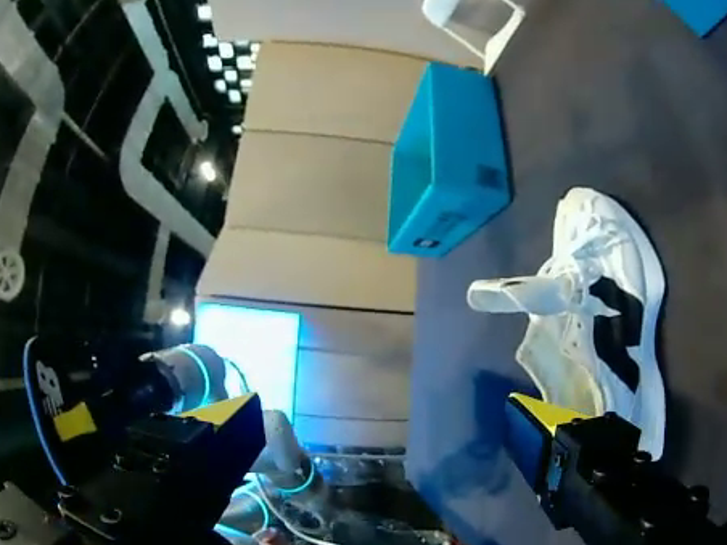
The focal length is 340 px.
In this image, point column 353, row 529 is behind point column 457, row 81 by roughly 1.30 m.
Along the camera's viewing axis, point column 380, row 341 is 2.10 m out.
Looking at point column 523, row 442 and point column 613, row 137, the one further back is point column 613, row 137.
In camera coordinates, point column 158, row 148 has a depth of 4.45 m.
The real-world distance between point column 151, row 233 and point column 457, row 81 is approximately 5.60 m.
Measured from the camera, point column 151, row 233 is 4.78 m away.
Point column 353, row 529 and point column 613, row 137 sit about 2.54 m from each other.
